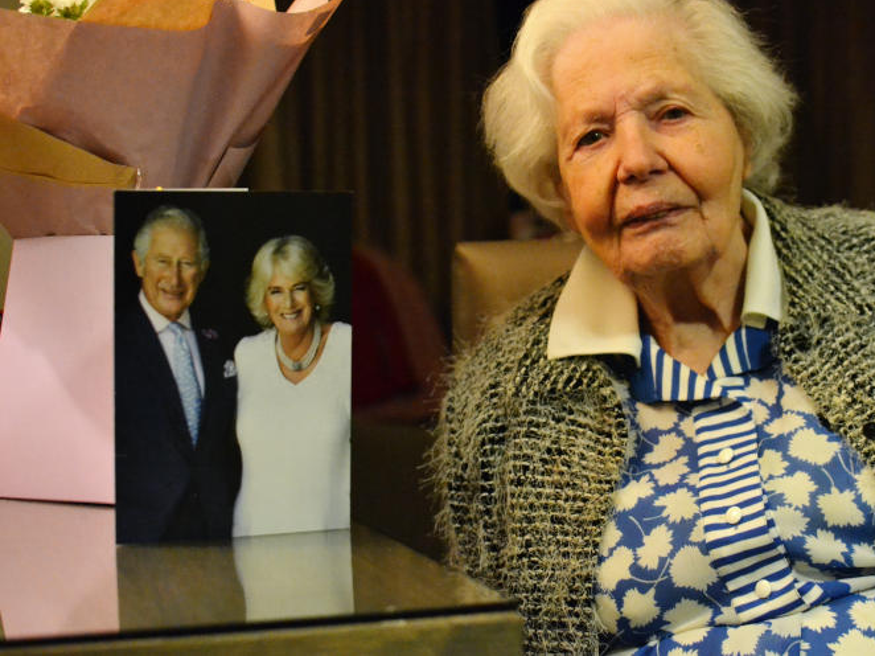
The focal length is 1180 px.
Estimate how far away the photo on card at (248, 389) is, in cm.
81.9
